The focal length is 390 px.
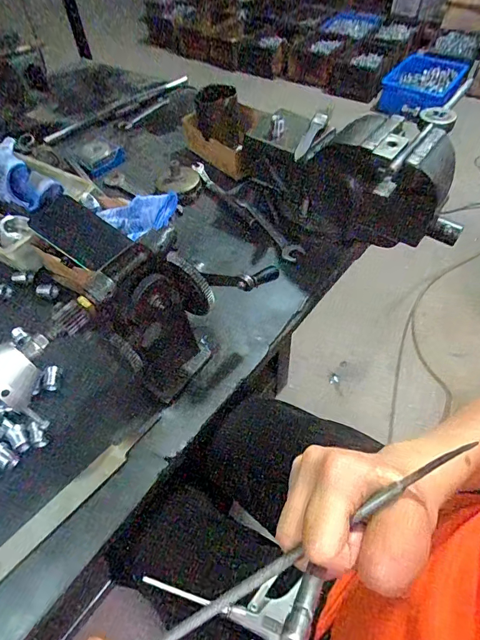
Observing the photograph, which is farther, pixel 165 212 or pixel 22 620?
pixel 165 212

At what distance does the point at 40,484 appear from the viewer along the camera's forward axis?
0.396 meters

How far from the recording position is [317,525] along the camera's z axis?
19.9cm

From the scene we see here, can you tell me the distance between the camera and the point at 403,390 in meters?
1.091

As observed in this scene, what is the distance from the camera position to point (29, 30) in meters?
0.782

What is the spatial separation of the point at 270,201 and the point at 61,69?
0.597 m

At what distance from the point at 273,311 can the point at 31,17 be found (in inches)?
30.79

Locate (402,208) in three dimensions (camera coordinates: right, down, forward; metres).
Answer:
(0.218, -0.149, 0.521)

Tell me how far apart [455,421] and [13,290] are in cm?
56.0

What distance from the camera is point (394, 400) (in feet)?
3.506

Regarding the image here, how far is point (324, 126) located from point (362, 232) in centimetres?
16.3

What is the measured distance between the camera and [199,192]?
0.664m

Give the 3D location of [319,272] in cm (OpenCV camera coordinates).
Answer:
(11.5, -6.8, 56.1)

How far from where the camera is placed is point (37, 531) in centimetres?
36.1

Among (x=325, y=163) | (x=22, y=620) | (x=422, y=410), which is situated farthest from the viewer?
(x=422, y=410)

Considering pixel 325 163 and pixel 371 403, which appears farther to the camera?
pixel 371 403

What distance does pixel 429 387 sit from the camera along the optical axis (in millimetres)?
1083

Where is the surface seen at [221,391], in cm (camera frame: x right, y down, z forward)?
(-2.1, 8.3, 45.1)

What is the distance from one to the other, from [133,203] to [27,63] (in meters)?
0.544

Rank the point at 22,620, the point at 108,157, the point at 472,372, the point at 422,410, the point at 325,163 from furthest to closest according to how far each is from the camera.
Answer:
the point at 472,372
the point at 422,410
the point at 108,157
the point at 325,163
the point at 22,620

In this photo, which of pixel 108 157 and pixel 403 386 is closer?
pixel 108 157

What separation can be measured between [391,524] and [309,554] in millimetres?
44

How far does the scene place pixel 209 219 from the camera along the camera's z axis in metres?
0.633
